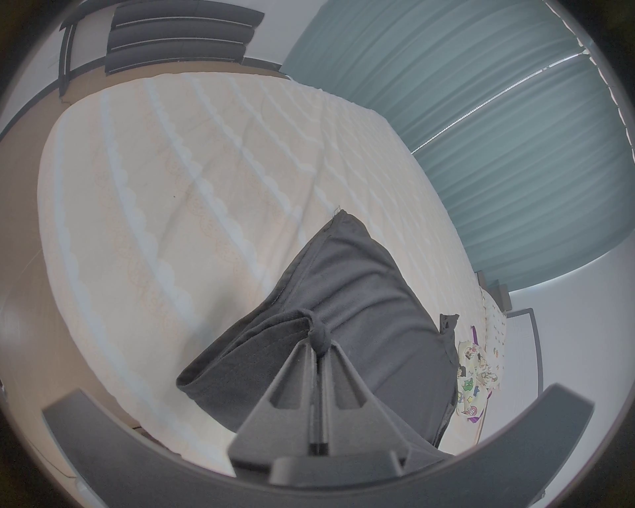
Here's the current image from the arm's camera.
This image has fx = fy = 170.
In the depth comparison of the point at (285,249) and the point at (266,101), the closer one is the point at (285,249).
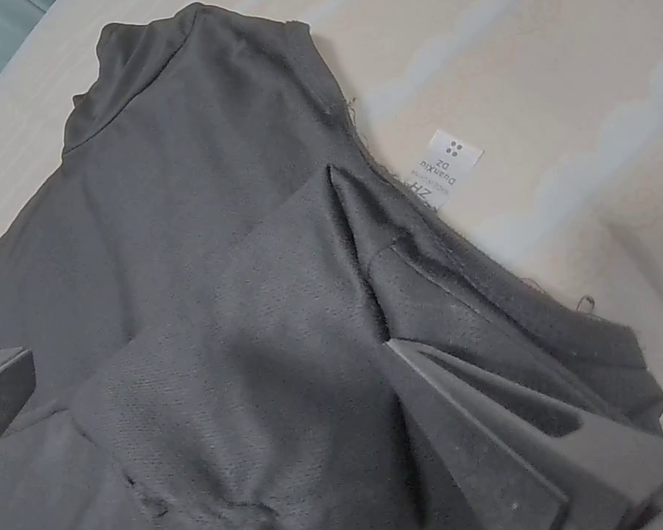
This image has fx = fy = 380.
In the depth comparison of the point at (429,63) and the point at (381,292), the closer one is the point at (381,292).
